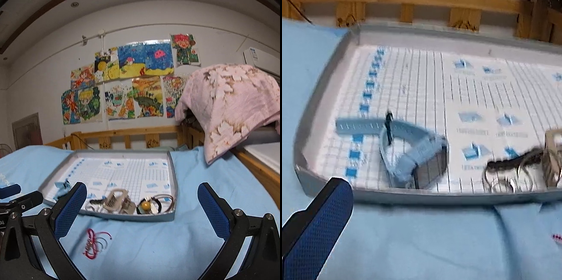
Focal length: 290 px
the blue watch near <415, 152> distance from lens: 0.210 m
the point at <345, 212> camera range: 0.108 m
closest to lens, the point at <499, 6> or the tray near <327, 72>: the tray near <327, 72>
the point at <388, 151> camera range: 0.255 m
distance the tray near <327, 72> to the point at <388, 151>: 0.113 m
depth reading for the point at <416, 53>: 0.379 m
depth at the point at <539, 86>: 0.348 m
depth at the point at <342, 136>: 0.268 m
